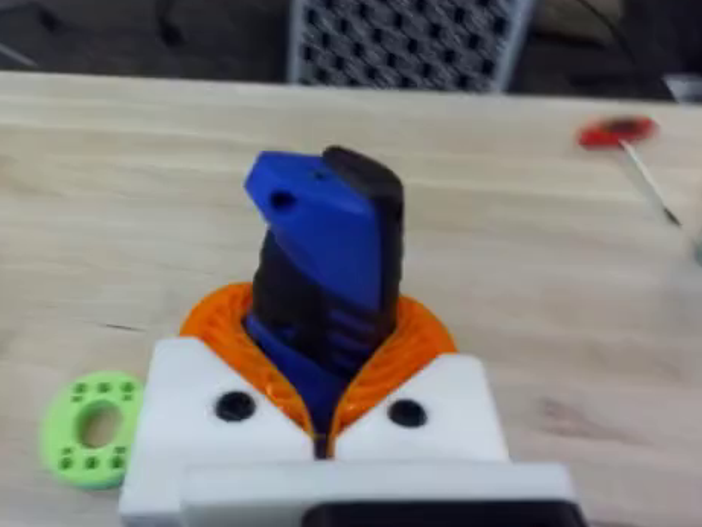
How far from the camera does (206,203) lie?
1.810 ft

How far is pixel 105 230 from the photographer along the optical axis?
1.743 ft

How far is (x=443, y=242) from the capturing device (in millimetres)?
533

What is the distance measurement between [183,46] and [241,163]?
165.8cm

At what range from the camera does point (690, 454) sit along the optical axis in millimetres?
438

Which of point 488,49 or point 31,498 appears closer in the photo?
point 31,498

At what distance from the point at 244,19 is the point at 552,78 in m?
1.12

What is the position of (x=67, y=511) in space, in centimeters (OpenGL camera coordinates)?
(-21.0, -18.4, -39.9)

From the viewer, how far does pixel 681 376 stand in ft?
1.54

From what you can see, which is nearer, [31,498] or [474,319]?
[31,498]

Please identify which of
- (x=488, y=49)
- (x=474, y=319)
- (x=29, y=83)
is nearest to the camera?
(x=474, y=319)

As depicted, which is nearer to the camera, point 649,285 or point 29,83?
point 649,285

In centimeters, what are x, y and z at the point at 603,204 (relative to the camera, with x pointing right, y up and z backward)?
(24.4, 5.7, -56.0)

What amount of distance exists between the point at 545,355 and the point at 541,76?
163.9 cm

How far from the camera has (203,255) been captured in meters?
0.52

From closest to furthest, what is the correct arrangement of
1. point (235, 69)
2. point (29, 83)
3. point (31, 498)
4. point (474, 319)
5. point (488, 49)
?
point (31, 498) < point (474, 319) < point (29, 83) < point (488, 49) < point (235, 69)

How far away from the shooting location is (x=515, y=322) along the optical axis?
1.613 feet

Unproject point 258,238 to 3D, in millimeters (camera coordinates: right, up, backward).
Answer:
(-89, 24, -529)

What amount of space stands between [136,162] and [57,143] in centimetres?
9.8

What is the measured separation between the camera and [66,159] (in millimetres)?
578

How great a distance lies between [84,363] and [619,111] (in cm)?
59.7

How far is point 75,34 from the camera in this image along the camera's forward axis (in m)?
2.02

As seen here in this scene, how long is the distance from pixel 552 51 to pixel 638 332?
1716 mm
